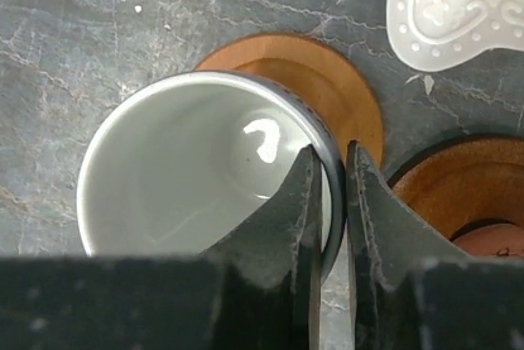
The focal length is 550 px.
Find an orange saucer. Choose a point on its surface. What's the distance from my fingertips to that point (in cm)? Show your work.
Where the fingertips would meet: pixel (336, 158), depth ≈ 15.0 cm
Orange saucer: pixel (321, 72), depth ≈ 22.4 cm
Forward = object depth − fingertip depth = 22.4 − 15.0 = 7.4 cm
Right of the fingertips ≈ -0.7 cm
Down from the fingertips ≈ -2.7 cm
Straight-line distance = √(forward² + right² + down²) = √(7.4² + (-0.7)² + (-2.7)²) = 7.9 cm
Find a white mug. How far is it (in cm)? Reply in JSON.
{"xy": [176, 171], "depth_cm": 16.6}
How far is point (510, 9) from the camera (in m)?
0.217
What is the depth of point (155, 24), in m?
0.226
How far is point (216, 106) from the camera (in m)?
0.165
